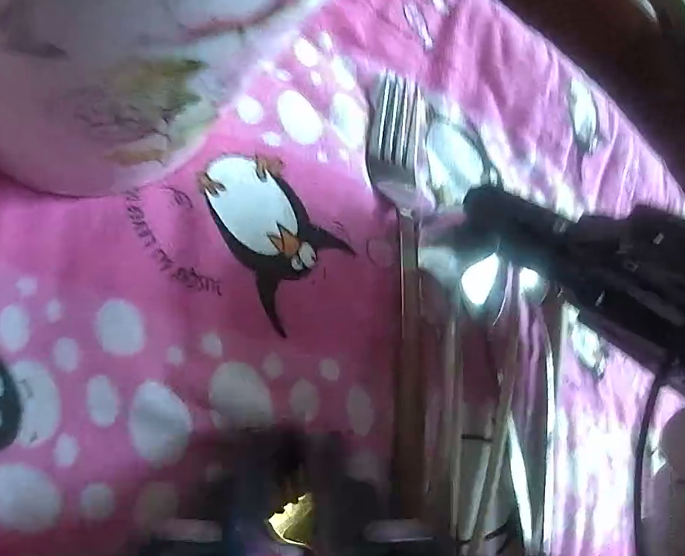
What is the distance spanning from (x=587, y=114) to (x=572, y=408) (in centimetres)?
17.6

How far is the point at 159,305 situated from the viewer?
0.384 feet

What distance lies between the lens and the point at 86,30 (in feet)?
0.20

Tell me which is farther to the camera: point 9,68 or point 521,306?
point 521,306

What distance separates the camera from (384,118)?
194mm

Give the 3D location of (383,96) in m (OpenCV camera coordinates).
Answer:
(0.020, -0.082, 0.195)

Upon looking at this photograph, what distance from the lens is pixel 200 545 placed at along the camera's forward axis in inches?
2.68

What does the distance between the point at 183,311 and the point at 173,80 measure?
0.06 metres

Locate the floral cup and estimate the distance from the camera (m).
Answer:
[115, 15], 0.059 m

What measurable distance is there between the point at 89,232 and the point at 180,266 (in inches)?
1.12

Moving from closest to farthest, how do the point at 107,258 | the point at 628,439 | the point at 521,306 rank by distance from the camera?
1. the point at 107,258
2. the point at 521,306
3. the point at 628,439

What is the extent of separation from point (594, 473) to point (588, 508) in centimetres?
2.0

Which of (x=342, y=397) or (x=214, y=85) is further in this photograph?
(x=342, y=397)

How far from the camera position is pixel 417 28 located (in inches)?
7.68

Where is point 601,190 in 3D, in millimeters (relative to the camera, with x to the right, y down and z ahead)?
(174, -63, 269)

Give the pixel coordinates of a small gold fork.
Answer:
(303, 532)

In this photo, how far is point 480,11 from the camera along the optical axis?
0.20m

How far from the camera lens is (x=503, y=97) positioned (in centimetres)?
22.1

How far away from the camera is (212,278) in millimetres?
128
